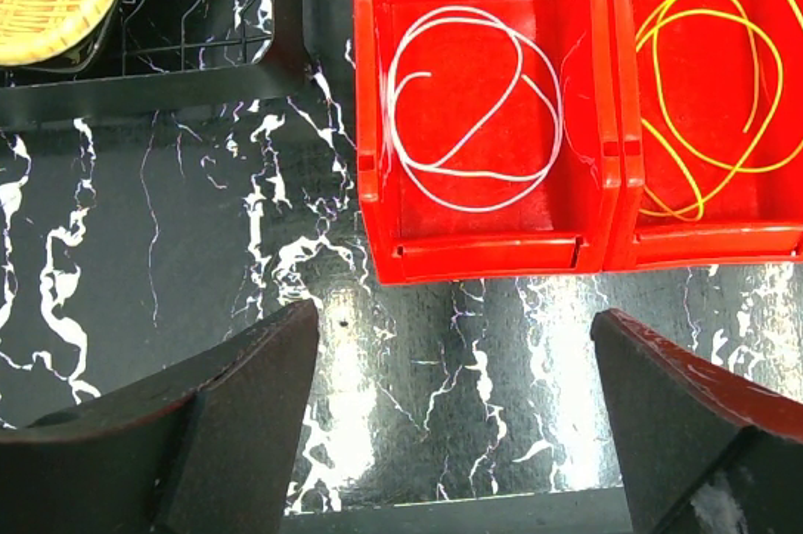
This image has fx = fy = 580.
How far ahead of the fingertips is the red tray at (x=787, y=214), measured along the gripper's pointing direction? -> 5.5 inches
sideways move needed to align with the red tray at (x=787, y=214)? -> right by 7.1 inches
